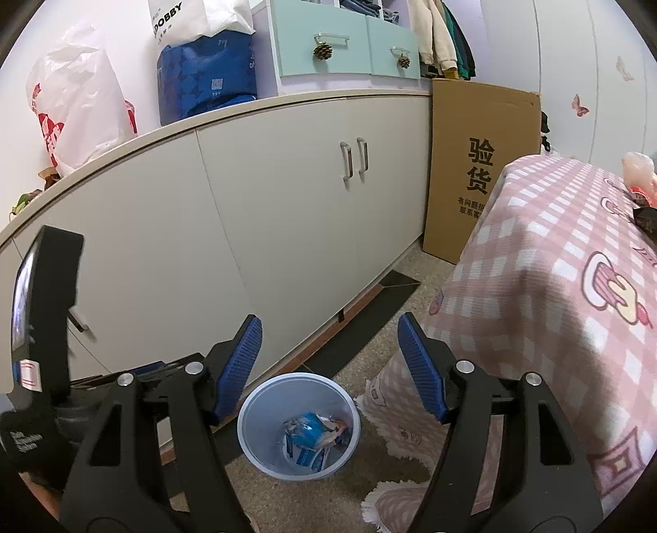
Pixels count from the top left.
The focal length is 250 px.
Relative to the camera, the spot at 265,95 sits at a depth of 555 mm.
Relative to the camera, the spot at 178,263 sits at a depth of 398 mm.
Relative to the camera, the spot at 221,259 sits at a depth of 466 mm.
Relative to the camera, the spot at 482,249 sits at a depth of 138 mm.
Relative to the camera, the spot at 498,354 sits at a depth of 110 mm.
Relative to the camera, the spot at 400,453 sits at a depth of 367 mm.
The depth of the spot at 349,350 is 820 mm.
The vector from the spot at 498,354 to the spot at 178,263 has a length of 469 mm.
